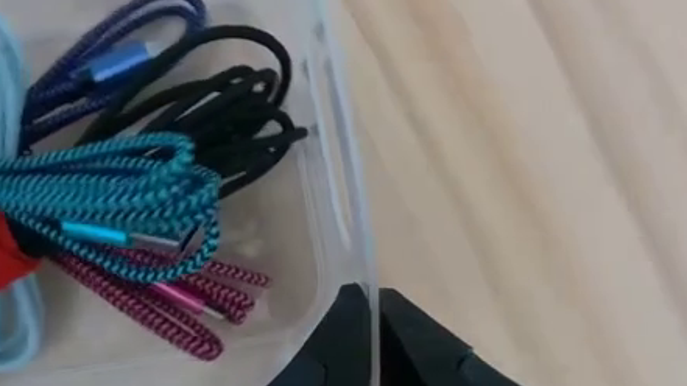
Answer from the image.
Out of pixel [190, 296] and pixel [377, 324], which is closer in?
pixel [377, 324]
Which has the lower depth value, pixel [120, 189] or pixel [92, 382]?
pixel [120, 189]
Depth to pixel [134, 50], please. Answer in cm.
16.2
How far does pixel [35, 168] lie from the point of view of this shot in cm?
13.0
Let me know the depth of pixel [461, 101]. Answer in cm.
18.2
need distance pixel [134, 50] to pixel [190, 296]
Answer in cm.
8.1
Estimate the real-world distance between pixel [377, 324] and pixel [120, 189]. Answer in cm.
7.7
